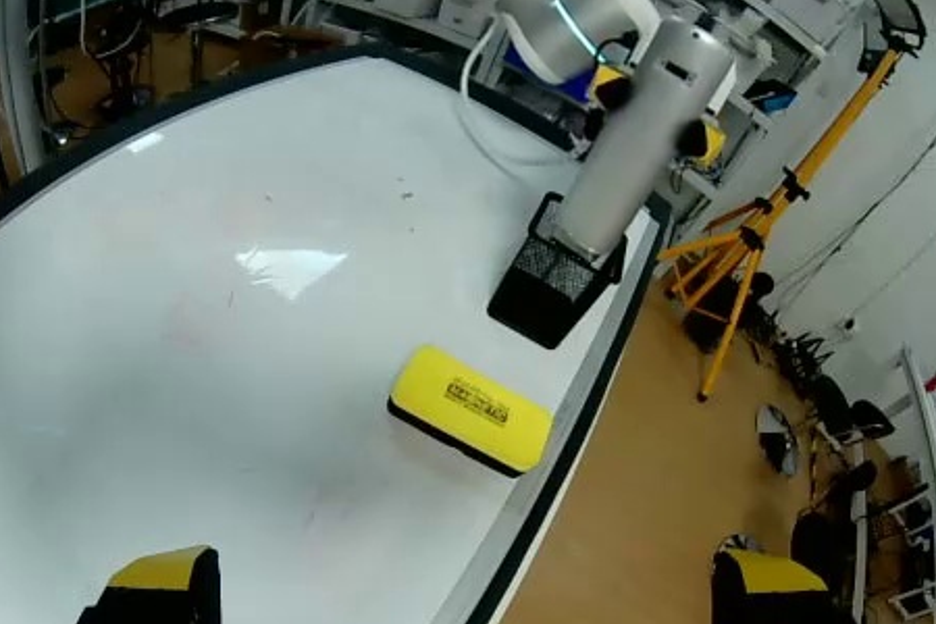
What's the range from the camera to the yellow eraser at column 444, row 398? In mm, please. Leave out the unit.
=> 291
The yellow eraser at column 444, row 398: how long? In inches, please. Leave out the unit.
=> 4.3
